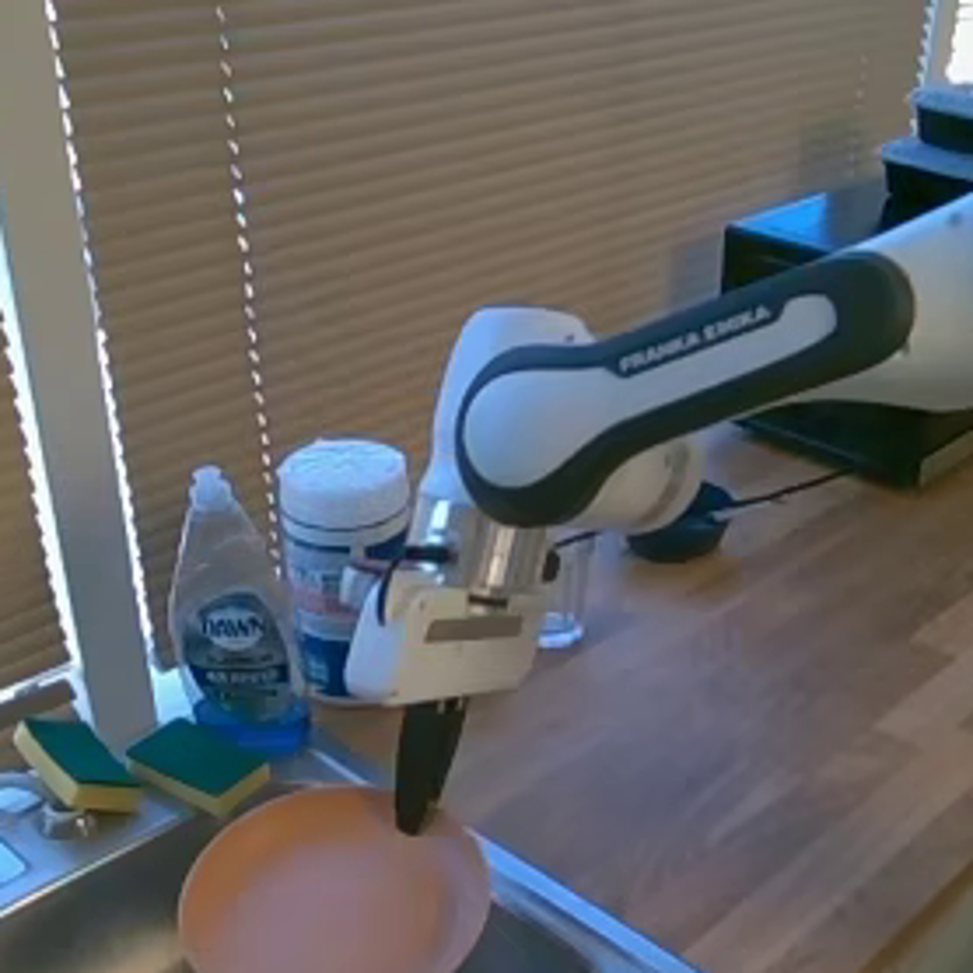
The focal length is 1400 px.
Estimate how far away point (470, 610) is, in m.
0.91
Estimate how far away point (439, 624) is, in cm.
88.5
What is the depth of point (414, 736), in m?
0.93
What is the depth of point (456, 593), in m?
0.89
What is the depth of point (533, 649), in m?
1.01
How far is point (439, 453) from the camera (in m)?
0.90
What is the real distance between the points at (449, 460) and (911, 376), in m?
0.30
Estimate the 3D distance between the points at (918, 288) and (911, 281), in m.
0.005
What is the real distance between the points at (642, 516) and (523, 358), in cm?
12.7
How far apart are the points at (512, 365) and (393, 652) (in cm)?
18.8
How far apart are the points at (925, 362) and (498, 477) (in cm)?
22.9
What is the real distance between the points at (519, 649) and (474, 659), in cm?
6.7
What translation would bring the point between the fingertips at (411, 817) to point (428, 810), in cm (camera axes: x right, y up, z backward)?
1.2, 0.6, 0.6
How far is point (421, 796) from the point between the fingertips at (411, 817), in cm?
2.5
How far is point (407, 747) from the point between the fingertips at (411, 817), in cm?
5.3
